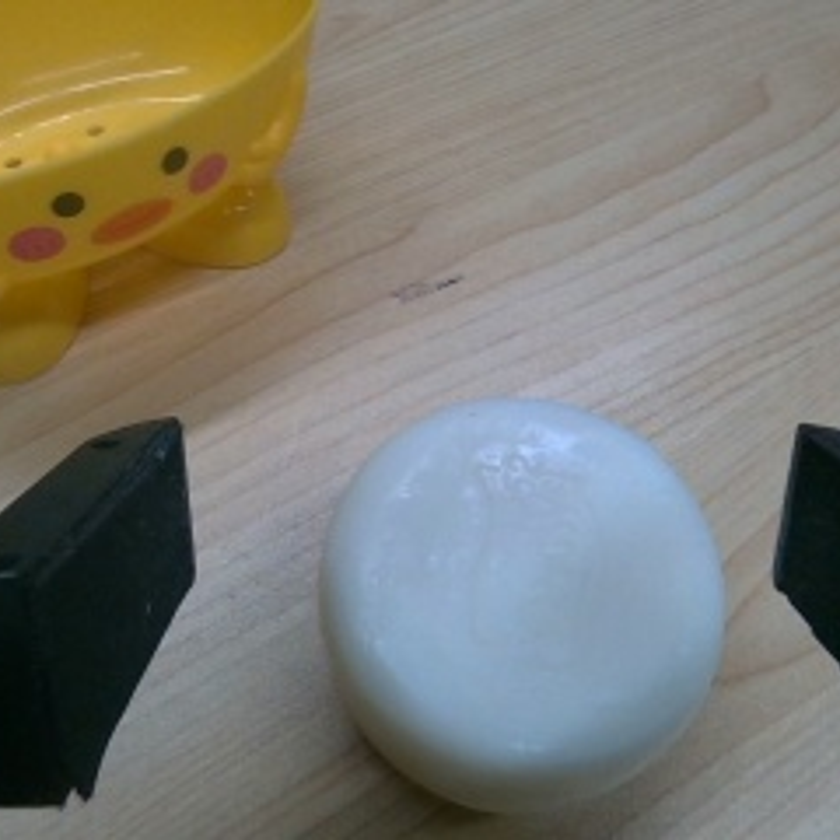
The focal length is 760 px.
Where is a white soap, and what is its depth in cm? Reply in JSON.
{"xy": [526, 593], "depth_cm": 11.3}
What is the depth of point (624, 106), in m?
0.23
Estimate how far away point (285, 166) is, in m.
0.21
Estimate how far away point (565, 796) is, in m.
0.11
